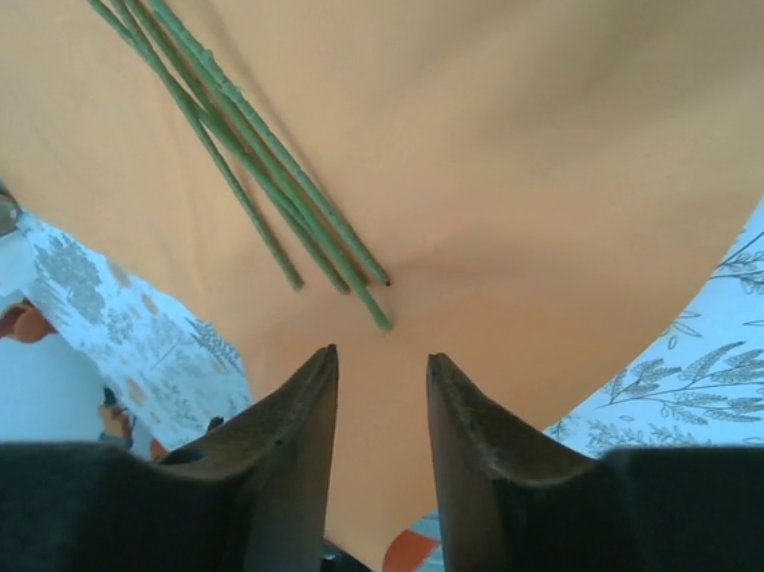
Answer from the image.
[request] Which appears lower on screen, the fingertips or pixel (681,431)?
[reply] pixel (681,431)
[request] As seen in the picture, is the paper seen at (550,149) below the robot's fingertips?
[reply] no
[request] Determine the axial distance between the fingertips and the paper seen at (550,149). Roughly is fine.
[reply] approx. 7 cm
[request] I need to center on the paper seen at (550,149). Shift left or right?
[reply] right
